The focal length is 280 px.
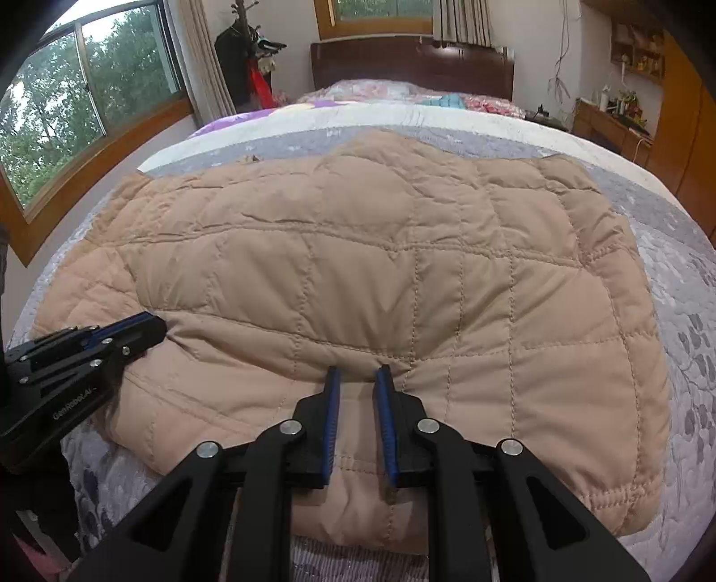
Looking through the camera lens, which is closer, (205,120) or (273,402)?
(273,402)

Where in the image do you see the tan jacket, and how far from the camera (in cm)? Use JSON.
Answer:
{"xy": [358, 250], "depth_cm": 13.1}

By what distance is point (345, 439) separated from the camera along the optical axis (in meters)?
0.100

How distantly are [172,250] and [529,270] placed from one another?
22.1 centimetres

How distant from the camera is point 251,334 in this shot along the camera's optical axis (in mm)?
128

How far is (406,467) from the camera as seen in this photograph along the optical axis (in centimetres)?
6.3

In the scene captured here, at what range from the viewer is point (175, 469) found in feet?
0.170

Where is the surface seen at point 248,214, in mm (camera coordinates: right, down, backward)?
(-68, -56, -153)

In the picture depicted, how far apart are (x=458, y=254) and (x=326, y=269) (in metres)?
0.065

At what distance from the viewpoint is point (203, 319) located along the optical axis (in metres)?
0.133

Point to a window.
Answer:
(58, 112)

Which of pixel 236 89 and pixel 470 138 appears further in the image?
pixel 236 89

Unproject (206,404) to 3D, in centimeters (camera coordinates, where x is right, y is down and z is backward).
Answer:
(-6.9, 4.5, -10.6)

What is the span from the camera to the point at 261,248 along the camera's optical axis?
0.452 feet

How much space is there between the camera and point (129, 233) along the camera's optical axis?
17.8 centimetres

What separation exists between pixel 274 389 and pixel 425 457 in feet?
0.252

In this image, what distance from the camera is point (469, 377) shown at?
107 mm

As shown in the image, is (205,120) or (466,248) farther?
(205,120)

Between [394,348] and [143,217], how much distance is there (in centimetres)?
24.4
